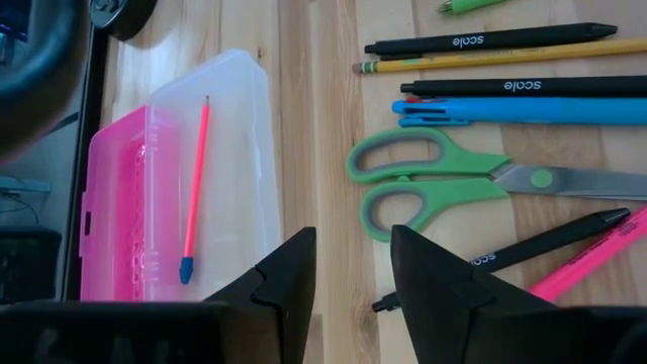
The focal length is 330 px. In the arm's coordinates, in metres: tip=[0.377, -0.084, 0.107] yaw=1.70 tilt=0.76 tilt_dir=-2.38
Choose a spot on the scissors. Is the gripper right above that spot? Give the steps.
Scissors: at (540, 180)
Going straight down, the gripper lands at: (431, 254)
Error right in the picture ≈ 0.062 m
Error up in the picture ≈ 0.037 m
Picture right, in the arm's axes = (cos(yaw), sin(yaw)) = (cos(1.70), sin(1.70)) = (-0.129, 0.992)
Picture up, in the arm's axes = (-sin(yaw), cos(yaw)) = (-0.992, -0.129)
Move = error right * picture right + error up * picture up = 0.062 * (-0.129, 0.992) + 0.037 * (-0.992, -0.129) = (-0.045, 0.057) m
New position = tip + move = (0.377, -0.084) + (-0.045, 0.057) = (0.332, -0.027) m
Length of the move = sqrt((-0.045)^2 + 0.057^2) = 0.073 m
Lined up (within 0.02 m)? 0.073 >= 0.02, so no
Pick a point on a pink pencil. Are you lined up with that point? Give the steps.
Pink pencil: at (630, 231)
Going straight down, the gripper lands at: (431, 254)
Error right in the picture ≈ 0.095 m
Error up in the picture ≈ 0.008 m
Picture right, in the arm's axes = (cos(yaw), sin(yaw)) = (cos(1.70), sin(1.70)) = (-0.129, 0.992)
Picture up, in the arm's axes = (-sin(yaw), cos(yaw)) = (-0.992, -0.129)
Move = error right * picture right + error up * picture up = 0.095 * (-0.129, 0.992) + 0.008 * (-0.992, -0.129) = (-0.020, 0.093) m
New position = tip + move = (0.377, -0.084) + (-0.020, 0.093) = (0.357, 0.009) m
Length of the move = sqrt((-0.020)^2 + 0.093^2) = 0.095 m
Lined up (within 0.02 m)? 0.095 >= 0.02, so no
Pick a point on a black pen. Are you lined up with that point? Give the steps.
Black pen: at (584, 31)
Going straight down, the gripper lands at: (431, 254)
Error right in the picture ≈ 0.094 m
Error up in the picture ≈ 0.115 m
Picture right, in the arm's axes = (cos(yaw), sin(yaw)) = (cos(1.70), sin(1.70)) = (-0.129, 0.992)
Picture up, in the arm's axes = (-sin(yaw), cos(yaw)) = (-0.992, -0.129)
Move = error right * picture right + error up * picture up = 0.094 * (-0.129, 0.992) + 0.115 * (-0.992, -0.129) = (-0.126, 0.078) m
New position = tip + move = (0.377, -0.084) + (-0.126, 0.078) = (0.251, -0.006) m
Length of the move = sqrt((-0.126)^2 + 0.078^2) = 0.148 m
Lined up (within 0.02 m)? 0.148 >= 0.02, so no
